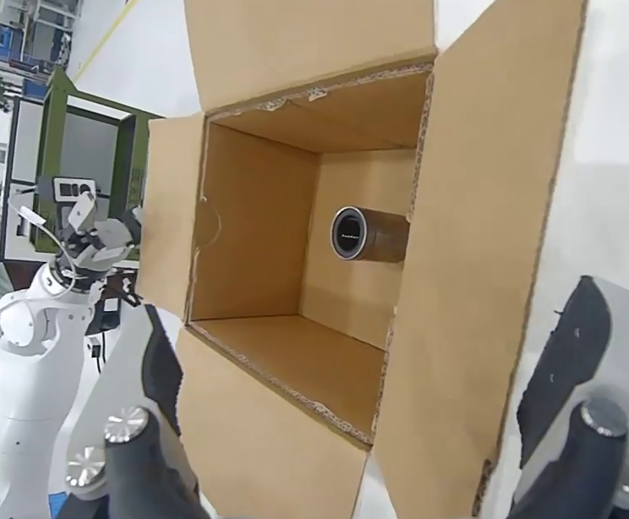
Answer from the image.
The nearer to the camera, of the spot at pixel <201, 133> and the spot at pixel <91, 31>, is the spot at pixel <201, 133>.
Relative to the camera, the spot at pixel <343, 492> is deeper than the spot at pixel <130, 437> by 17.4 cm.
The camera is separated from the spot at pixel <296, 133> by 43.0 cm.
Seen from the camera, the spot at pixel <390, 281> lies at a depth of 43.4 cm.
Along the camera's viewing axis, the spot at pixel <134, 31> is 347.9 cm out.
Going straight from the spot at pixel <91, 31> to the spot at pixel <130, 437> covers 578.3 cm.
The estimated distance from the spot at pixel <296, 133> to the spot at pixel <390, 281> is 18.4 cm.
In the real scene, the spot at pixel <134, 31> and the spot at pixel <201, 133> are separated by 372.2 cm, point to point.
